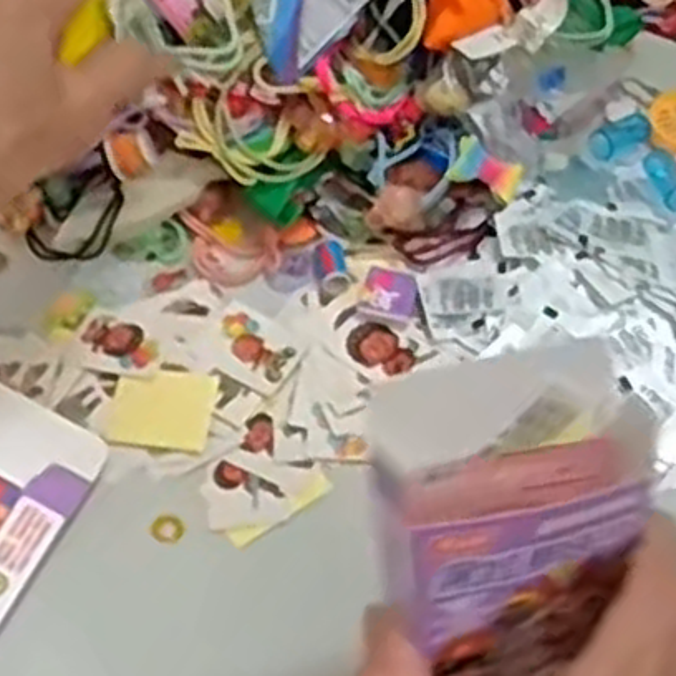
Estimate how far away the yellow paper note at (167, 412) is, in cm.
42.6
